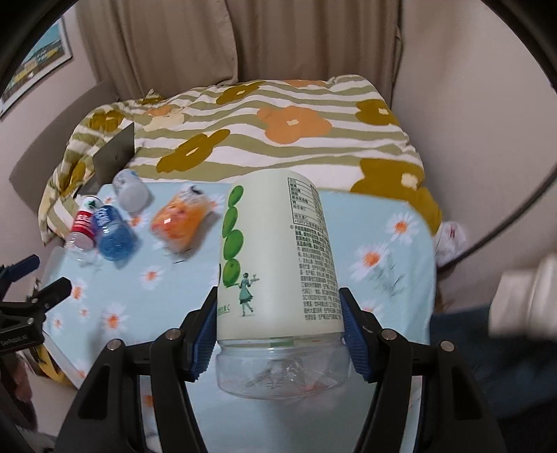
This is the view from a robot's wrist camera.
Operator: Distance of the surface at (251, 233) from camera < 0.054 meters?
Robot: no
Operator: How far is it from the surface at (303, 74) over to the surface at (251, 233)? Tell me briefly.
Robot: The surface at (303, 74) and the surface at (251, 233) sit about 1.456 meters from each other.
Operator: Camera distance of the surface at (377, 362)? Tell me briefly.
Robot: The surface at (377, 362) has a depth from the camera of 0.062 meters.
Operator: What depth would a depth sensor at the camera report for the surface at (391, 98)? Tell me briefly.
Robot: The surface at (391, 98) is at a depth of 0.999 meters.
